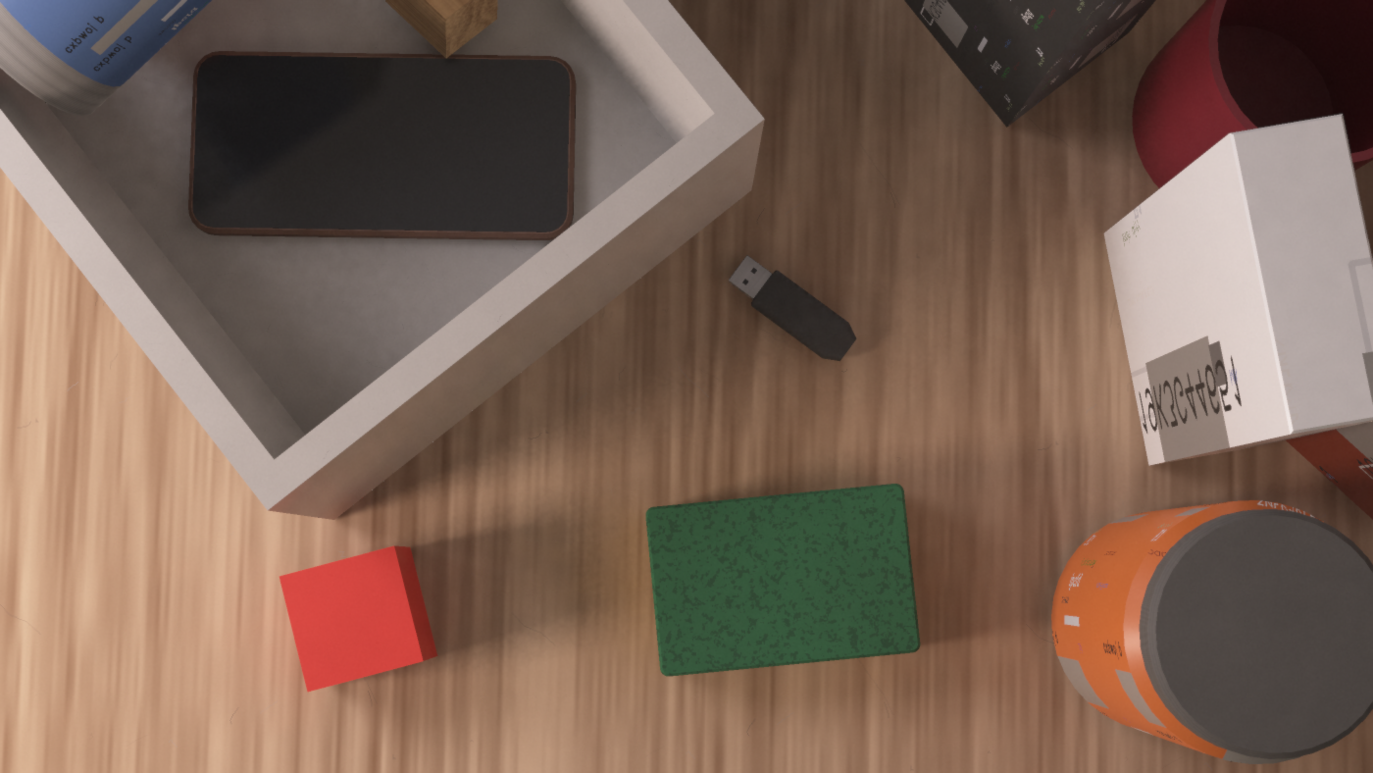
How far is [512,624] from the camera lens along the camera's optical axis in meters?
0.739

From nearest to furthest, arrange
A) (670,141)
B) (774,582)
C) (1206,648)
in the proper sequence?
(1206,648) < (774,582) < (670,141)

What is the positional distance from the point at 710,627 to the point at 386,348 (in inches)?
6.38

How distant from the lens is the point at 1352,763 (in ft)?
2.412

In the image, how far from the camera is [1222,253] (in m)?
0.607

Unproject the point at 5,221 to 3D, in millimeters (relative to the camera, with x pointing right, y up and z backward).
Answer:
(-258, 63, -753)

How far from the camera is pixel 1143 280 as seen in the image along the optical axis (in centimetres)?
70.6

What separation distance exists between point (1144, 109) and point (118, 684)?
0.436m

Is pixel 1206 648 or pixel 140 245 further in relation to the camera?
pixel 140 245

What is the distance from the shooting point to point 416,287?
0.748 metres

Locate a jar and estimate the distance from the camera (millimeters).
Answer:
(1221, 629), 594 millimeters

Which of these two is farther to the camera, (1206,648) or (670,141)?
(670,141)

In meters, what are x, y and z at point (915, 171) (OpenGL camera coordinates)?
(0.087, 0.082, -0.755)

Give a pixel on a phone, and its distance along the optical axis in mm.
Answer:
(382, 145), 744 mm

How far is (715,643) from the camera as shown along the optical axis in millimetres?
703

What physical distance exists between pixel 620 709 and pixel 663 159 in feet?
0.717

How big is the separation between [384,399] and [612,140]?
0.173m

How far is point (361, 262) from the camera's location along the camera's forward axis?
749 millimetres

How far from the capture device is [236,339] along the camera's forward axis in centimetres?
74.6
